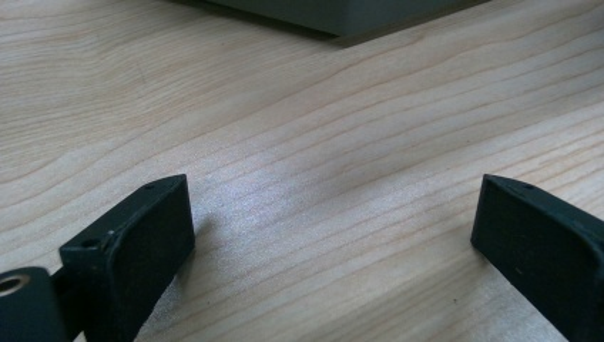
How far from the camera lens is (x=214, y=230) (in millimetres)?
129

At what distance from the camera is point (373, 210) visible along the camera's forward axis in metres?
0.133

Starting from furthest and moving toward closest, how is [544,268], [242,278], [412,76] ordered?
[412,76]
[242,278]
[544,268]

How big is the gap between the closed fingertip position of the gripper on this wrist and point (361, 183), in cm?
3.0

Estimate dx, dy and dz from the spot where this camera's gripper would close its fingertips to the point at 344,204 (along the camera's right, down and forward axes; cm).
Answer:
(0.9, 0.7, 2.1)

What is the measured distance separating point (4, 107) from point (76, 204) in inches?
2.91

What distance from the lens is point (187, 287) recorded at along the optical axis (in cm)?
11.6

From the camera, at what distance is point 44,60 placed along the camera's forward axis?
172 millimetres

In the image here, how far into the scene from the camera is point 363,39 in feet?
0.584

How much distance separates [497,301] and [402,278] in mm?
36

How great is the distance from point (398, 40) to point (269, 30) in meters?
0.075

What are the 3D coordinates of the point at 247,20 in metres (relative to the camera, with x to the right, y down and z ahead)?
(-0.034, -0.092, 0.188)

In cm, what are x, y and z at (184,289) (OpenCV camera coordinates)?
(-4.3, 4.4, 11.3)

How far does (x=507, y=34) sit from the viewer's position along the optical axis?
18.0cm

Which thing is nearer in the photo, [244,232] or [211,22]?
[244,232]

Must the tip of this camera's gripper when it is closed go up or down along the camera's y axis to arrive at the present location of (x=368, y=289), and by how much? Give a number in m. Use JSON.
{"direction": "down", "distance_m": 0.038}

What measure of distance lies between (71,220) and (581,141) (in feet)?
0.772

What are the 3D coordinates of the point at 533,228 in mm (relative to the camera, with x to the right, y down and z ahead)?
(59, 15, 78)

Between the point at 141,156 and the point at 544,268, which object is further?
the point at 141,156

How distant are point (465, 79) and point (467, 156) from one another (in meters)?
0.048

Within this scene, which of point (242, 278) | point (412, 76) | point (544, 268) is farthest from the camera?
point (412, 76)

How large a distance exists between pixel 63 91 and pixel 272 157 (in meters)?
0.118

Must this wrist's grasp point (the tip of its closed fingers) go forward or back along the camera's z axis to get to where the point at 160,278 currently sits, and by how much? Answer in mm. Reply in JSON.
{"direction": "back", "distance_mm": 34}

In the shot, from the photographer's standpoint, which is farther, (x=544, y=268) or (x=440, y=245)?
(x=440, y=245)

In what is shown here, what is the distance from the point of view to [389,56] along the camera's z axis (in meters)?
0.172

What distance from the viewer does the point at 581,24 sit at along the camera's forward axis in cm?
18.3

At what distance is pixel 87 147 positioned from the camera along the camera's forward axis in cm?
14.6
